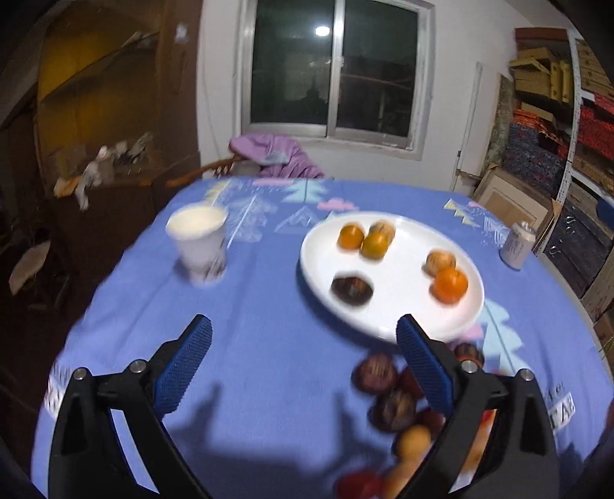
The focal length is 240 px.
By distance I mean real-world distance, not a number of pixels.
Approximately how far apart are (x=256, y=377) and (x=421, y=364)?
0.158 metres

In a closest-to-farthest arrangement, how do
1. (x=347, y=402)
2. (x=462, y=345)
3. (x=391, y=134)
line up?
(x=347, y=402)
(x=462, y=345)
(x=391, y=134)

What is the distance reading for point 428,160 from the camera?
1288 millimetres

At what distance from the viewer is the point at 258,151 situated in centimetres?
103.6

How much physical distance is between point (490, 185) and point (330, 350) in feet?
5.267

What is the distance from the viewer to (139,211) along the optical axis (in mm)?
857

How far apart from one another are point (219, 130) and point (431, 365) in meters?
1.474

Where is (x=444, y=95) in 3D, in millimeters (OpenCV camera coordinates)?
(874, -975, 1015)

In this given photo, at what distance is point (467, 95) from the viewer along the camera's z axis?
3.186ft

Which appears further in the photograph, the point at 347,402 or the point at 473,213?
the point at 473,213

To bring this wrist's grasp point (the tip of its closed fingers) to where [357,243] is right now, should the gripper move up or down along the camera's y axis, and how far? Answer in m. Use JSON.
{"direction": "up", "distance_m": 0.049}

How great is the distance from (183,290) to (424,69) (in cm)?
168.1

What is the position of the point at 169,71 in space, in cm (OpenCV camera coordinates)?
(-61.0, -82.7, 70.5)

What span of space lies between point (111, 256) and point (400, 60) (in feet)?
6.856

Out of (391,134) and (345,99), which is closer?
(345,99)

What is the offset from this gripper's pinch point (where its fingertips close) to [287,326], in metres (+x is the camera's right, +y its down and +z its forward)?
(-0.016, 0.043, 0.112)

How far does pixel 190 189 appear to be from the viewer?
52.4 centimetres

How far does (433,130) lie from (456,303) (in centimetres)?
137.6

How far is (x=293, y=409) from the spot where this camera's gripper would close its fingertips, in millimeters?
105

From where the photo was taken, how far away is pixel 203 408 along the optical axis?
157 mm

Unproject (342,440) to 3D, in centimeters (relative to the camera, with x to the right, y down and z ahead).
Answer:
(3.2, 15.3, 14.6)

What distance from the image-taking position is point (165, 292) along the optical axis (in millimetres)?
260

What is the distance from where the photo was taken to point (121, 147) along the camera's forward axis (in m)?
1.079

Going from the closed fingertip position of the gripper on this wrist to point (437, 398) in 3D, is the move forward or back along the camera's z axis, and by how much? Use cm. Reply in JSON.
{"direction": "back", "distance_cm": 6.7}

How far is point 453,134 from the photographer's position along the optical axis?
1.158 metres

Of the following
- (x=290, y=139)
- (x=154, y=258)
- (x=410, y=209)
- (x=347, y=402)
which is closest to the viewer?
(x=347, y=402)

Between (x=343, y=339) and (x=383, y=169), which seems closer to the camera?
(x=343, y=339)
